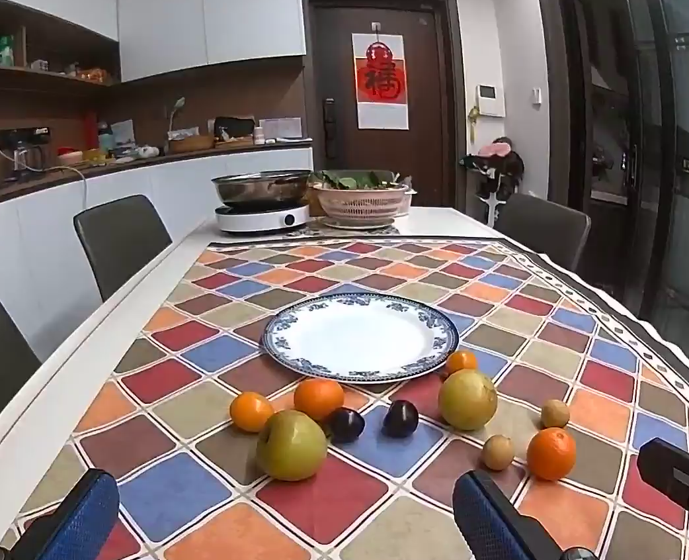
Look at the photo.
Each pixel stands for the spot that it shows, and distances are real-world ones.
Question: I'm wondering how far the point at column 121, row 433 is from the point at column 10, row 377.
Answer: About 23.8 inches

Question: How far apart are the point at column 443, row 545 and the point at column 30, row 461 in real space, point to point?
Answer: About 13.4 inches

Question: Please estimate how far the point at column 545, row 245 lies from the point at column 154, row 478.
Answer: About 38.4 inches

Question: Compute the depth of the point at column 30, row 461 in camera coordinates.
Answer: About 9.7 inches

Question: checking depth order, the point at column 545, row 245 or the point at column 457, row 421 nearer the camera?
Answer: The point at column 457, row 421

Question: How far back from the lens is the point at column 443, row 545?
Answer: About 8.1 inches

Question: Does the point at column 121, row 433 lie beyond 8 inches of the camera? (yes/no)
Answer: Yes

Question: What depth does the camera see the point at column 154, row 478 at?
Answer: About 9.8 inches

